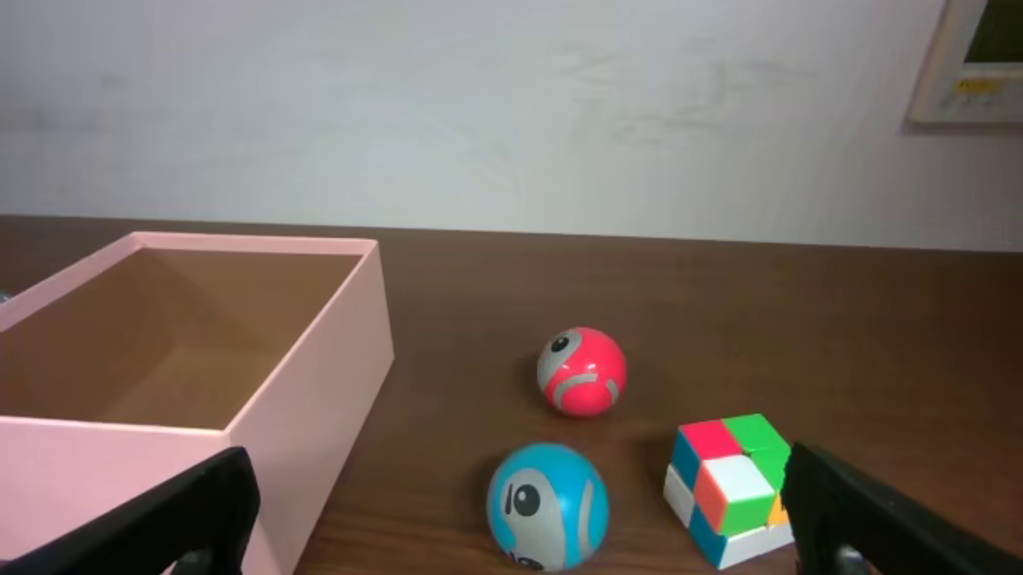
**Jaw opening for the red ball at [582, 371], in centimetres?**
6

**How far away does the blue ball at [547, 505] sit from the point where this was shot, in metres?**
0.23

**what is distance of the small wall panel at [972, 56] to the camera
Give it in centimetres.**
48

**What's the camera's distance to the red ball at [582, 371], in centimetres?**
33

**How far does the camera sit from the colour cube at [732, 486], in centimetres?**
24

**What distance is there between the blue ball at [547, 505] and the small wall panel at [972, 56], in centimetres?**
58

